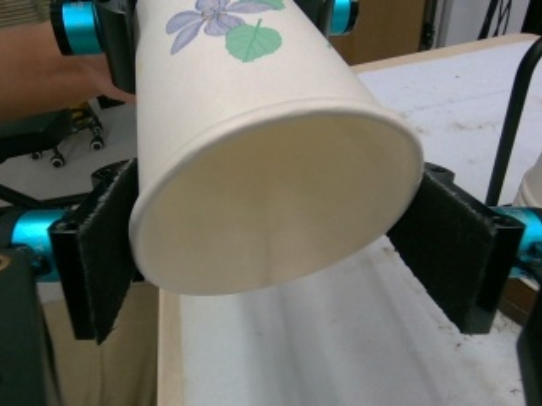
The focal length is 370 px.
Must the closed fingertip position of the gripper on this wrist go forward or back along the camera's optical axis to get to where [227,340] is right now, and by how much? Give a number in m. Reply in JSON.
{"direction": "forward", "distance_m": 0.096}

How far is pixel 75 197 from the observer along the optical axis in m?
1.492

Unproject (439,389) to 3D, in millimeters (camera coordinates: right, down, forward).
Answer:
(79, 88, 180)

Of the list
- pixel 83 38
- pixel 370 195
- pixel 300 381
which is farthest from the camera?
pixel 300 381

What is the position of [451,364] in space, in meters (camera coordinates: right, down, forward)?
(0.088, 0.080, 0.189)

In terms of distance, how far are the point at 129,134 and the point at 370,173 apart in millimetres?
2109

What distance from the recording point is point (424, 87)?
1.495ft

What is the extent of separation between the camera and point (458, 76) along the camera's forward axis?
1.536ft

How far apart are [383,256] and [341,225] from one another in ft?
0.550

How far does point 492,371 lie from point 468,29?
2637 millimetres

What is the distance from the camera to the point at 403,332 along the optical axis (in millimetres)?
204

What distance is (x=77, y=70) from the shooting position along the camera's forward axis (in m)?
0.279

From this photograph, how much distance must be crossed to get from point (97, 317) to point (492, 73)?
1.725ft

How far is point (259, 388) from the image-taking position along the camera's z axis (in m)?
0.186

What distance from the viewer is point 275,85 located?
0.067 meters

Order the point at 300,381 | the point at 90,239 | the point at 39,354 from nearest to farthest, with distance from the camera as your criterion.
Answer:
1. the point at 39,354
2. the point at 90,239
3. the point at 300,381

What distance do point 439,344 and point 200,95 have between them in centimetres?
18.8

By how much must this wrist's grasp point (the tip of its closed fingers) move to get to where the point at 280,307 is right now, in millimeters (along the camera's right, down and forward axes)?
(7, 57, 111)

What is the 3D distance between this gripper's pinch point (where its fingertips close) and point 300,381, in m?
0.114

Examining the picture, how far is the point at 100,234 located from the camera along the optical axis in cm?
7.4

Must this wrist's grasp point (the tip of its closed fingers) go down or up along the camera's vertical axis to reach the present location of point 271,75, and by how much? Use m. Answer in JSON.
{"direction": "up", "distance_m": 0.030}

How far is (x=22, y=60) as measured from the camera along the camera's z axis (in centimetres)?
27.4

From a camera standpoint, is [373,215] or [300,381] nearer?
[373,215]

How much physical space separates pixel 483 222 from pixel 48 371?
8.0cm

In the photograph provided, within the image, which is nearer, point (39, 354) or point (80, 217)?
point (39, 354)

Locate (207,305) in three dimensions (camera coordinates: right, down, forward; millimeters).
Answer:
(-40, 65, 230)
